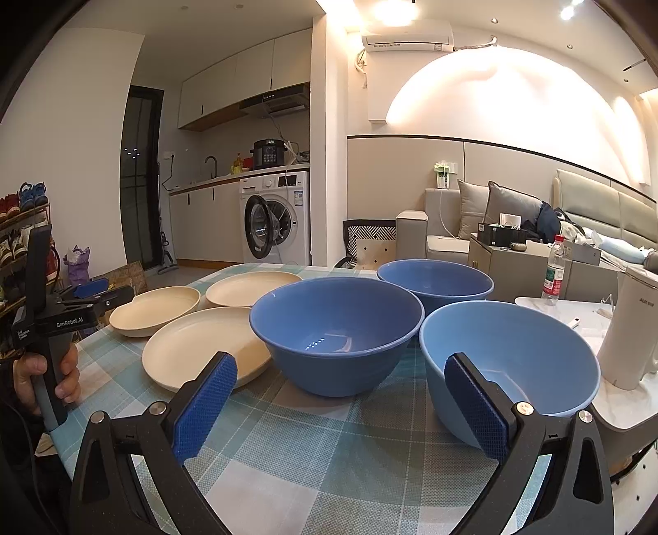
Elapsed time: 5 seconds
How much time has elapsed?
5 seconds
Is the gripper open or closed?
The gripper is open, with its two jaws spread wide apart.
How far does the camera sit from the spot at pixel x=334, y=202? (in mm)
1897
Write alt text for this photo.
A wrist-level view of blue and cream dishes on a checked tablecloth in a small apartment.
The light bowl at x=518, y=353 from the spot at pixel x=381, y=80, distance? (in mm)
2428
Check whether the spot at pixel x=260, y=306 lies at a greater depth than the dark bowl at x=337, y=329. True or false?
False.
Distance between the dark bowl at x=337, y=329 and the spot at pixel x=524, y=174 please
(in mm)
2298
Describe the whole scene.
A gripper with two blue-padded jaws faces a table set with blue bowls and cream dishes on a checked cloth, and a hand holds another black gripper device at the left. Behind the table are a kitchen area with a white washing machine and a living space with a sofa and cushions. A bright arc of light glows on the far wall beside an air conditioner.
